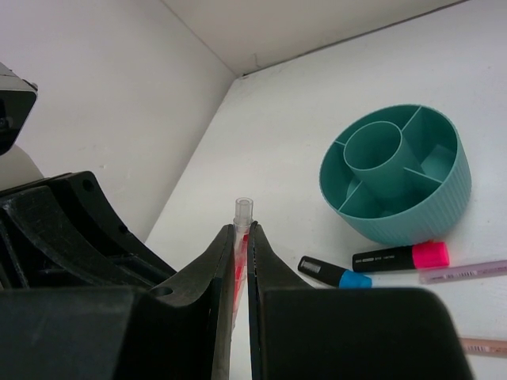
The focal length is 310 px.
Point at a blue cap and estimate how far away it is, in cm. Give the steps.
Position in the image: (351, 280)
Edges: (341, 279), (370, 279)
Apparent size = 370 - 341 = 29 px
Actual size ~ 3.3 cm
Depth = focal length * actual size / apparent size = 310 * 3.3 / 29 = 35.3 cm
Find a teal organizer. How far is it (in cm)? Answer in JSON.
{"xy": [397, 180], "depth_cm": 31.5}
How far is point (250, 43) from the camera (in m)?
0.829
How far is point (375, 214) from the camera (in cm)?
36.2
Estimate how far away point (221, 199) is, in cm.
65.6
